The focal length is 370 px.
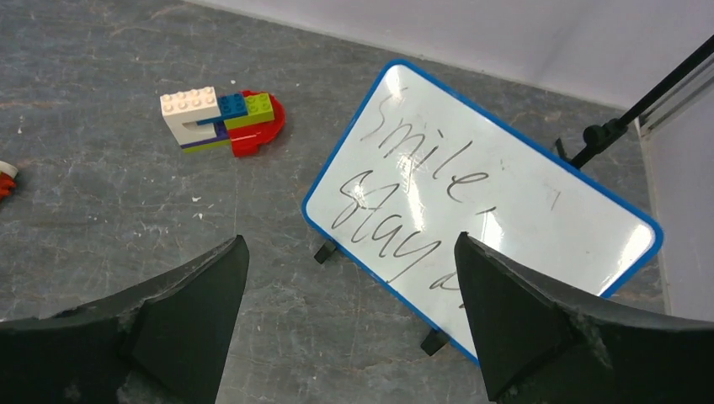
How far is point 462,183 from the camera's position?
0.362 meters

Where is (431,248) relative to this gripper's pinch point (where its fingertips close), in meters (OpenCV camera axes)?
(0.082, 0.031, 0.235)

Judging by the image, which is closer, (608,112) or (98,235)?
(98,235)

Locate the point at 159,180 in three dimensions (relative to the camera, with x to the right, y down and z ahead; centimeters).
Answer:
(-25.4, -3.0, 47.0)

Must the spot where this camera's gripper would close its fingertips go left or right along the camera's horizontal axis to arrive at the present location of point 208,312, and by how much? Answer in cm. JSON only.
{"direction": "left", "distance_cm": 4.2}

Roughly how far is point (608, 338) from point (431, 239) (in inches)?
12.81

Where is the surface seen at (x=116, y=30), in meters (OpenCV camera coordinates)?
(-0.388, -0.281, 0.587)

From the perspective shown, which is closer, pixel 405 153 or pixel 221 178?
pixel 405 153

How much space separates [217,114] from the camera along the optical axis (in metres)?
0.446

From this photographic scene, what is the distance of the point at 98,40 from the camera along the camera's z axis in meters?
0.573

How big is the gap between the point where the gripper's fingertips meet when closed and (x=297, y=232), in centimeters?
31.2

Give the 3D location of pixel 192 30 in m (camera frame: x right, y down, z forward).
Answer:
(-0.270, -0.286, 0.599)

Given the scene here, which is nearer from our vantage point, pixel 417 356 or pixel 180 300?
pixel 180 300

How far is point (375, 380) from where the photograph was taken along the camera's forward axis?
1.261 ft

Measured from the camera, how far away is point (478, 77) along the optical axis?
0.602 m

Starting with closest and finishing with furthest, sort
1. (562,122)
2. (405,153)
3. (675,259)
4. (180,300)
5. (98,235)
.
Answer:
(180,300) < (405,153) < (98,235) < (675,259) < (562,122)

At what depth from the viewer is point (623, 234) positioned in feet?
1.027

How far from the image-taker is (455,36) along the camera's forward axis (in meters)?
0.587

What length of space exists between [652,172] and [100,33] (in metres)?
0.889

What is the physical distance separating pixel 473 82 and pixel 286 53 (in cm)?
30.9

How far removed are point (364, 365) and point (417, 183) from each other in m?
0.202

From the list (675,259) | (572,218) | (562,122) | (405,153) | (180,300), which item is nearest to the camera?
(180,300)

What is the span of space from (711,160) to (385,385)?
1.742 ft

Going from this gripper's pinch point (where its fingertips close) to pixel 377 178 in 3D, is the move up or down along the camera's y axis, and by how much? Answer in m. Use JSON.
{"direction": "up", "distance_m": 0.044}

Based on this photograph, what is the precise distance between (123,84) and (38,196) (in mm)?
196

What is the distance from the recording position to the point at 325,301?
0.417 metres

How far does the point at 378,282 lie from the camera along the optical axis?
43.1 centimetres
